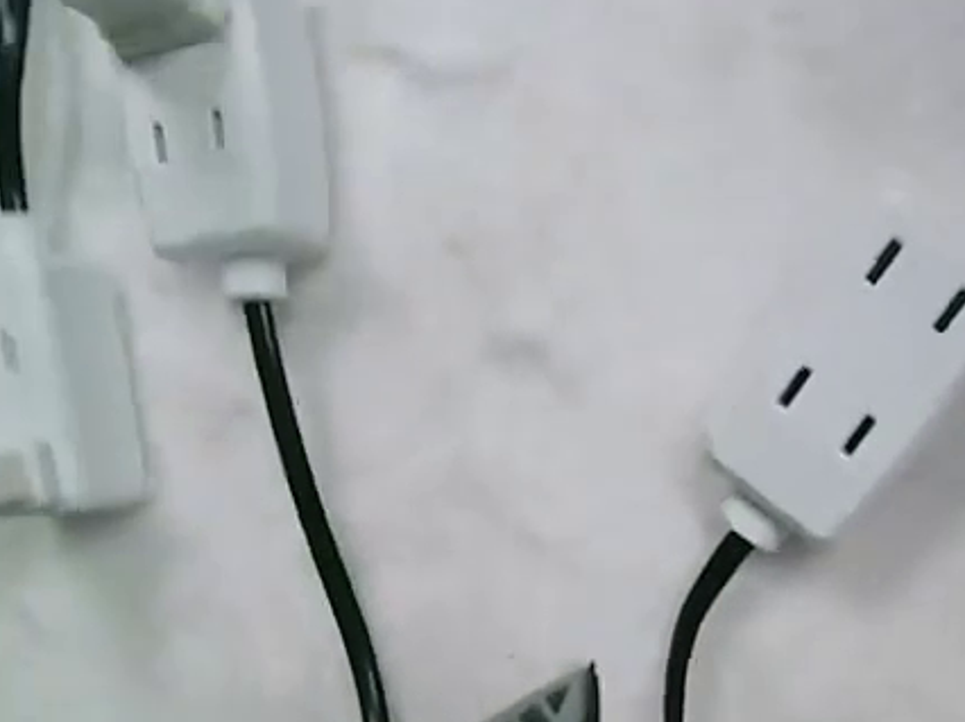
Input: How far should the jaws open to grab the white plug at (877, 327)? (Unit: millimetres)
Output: 30 mm
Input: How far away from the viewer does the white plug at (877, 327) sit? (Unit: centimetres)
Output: 15 cm
